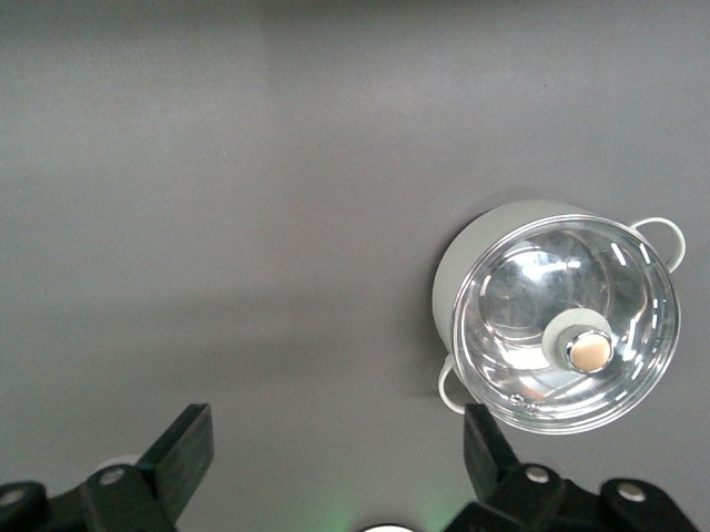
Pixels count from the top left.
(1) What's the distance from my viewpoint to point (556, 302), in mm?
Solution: 545 millimetres
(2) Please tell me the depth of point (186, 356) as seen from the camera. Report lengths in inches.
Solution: 23.8 inches
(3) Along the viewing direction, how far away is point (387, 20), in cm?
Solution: 49.9 centimetres
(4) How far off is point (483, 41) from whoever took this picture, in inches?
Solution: 19.9 inches
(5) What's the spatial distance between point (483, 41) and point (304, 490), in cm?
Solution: 67.5 centimetres
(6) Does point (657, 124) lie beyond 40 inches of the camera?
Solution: no
